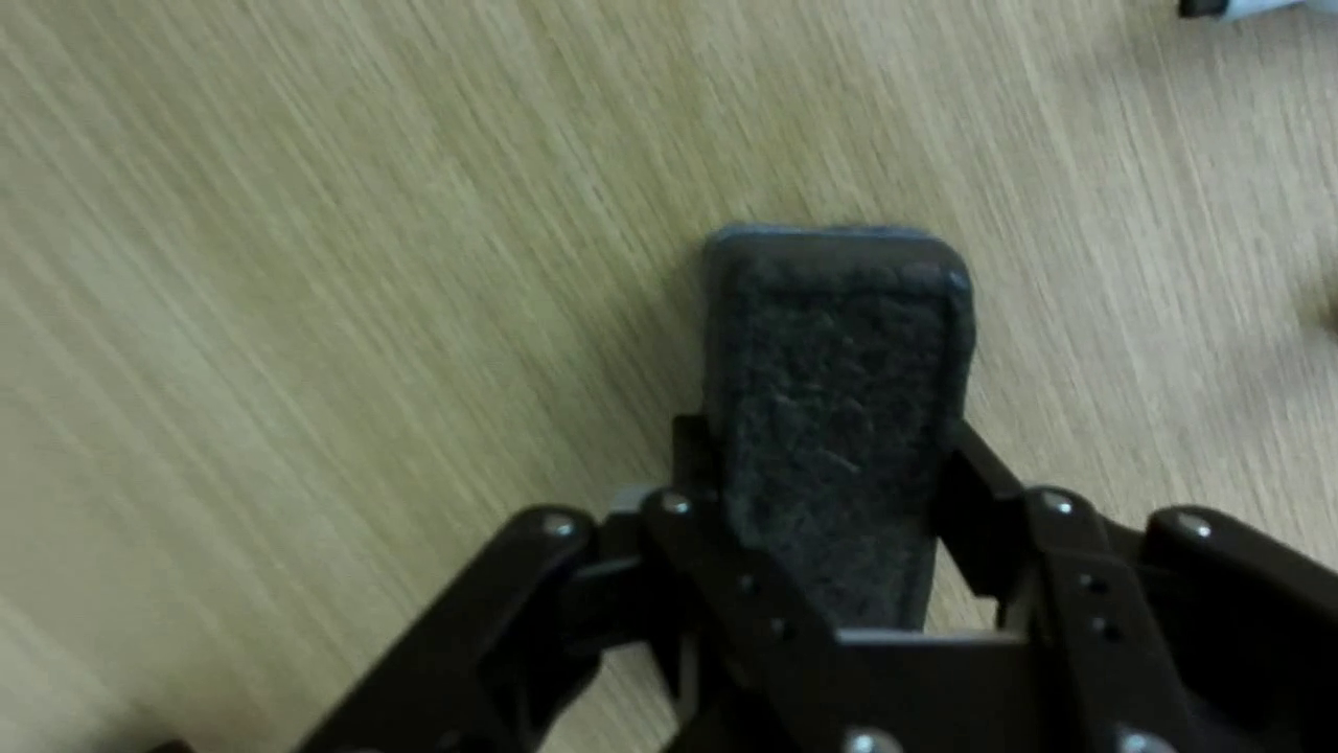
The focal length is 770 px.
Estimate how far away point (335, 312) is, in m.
0.167
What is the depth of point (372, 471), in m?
0.181
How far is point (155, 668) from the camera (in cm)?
19.9
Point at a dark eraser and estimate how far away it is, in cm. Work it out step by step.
Location: (848, 407)
Edges: (709, 428), (959, 428)
Span in pixels = 959 − 709 = 250 px
Physical span ≈ 4.7 cm
Distance from the camera = focal length × physical span ÷ span in pixels = 770 × 4.7 ÷ 250 = 14.5 cm
